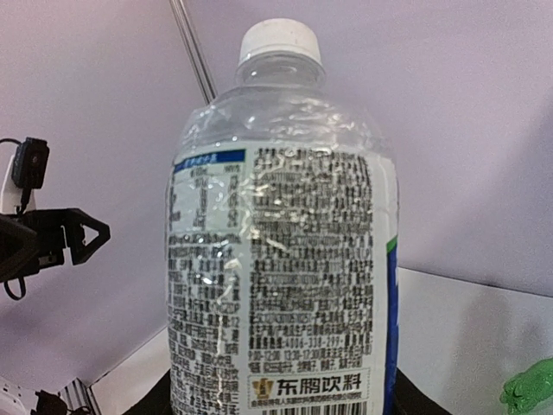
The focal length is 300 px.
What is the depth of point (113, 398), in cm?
50.1
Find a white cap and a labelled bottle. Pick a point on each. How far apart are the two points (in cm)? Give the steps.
White cap: pixel (273, 35), depth: about 8.8 cm
Labelled bottle: pixel (282, 189), depth: about 6.0 cm
Offset across the image: about 5.5 cm
Depth offset = 8.8 - 6.0 = 2.8 cm
Straight-line distance = sqrt(offset across the image^2 + depth offset^2) = sqrt(5.5^2 + 2.8^2) = 6.2 cm
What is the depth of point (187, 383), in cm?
5.4
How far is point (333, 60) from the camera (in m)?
0.501
